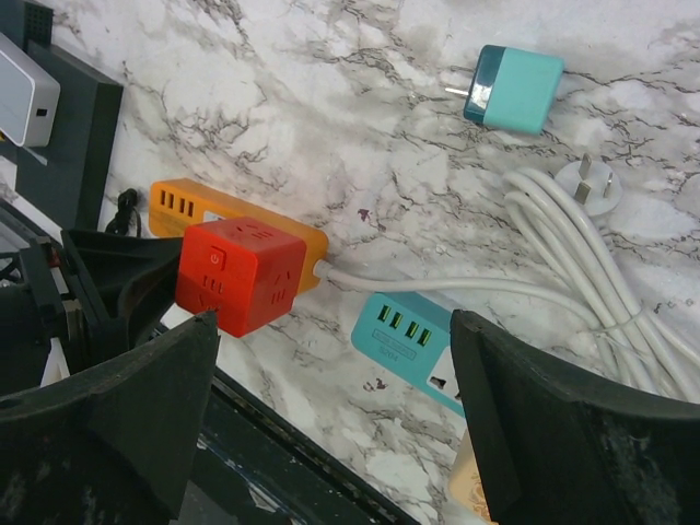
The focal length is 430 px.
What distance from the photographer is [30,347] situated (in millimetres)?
211

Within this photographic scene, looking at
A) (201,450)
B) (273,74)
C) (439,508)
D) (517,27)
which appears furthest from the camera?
(201,450)

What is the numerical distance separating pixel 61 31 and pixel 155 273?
1.016 ft

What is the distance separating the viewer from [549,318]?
10.95 inches

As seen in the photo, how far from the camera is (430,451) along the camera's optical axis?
339mm

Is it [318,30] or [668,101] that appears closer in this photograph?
[668,101]

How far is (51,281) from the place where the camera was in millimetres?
218

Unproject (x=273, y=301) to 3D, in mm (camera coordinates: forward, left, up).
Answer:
(289, 53, -24)

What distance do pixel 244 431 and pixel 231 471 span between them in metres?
0.06

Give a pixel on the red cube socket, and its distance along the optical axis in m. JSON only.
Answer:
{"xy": [241, 273], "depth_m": 0.261}

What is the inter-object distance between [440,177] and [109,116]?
31.5 centimetres

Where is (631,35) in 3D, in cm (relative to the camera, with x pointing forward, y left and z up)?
(22.8, -15.0, 12.4)

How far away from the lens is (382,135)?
29.9 centimetres

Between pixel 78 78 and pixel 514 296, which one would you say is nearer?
pixel 514 296

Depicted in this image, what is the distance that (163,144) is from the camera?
15.18 inches

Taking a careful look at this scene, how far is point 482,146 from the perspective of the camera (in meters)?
0.27

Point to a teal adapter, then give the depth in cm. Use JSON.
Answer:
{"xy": [511, 86], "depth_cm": 23.4}

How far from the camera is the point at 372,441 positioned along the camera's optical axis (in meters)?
0.36

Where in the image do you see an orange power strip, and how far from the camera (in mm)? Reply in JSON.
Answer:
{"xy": [181, 208], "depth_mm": 351}

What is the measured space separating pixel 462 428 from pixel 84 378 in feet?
0.95
